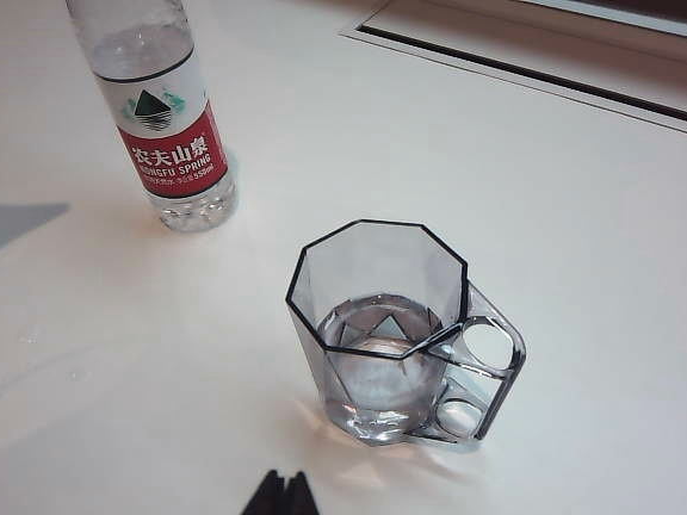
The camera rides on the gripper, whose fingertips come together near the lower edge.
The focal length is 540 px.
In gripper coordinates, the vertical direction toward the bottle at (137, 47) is up.
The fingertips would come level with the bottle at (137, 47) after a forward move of 0.257 m.
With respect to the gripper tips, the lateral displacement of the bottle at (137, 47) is 0.106 m left.
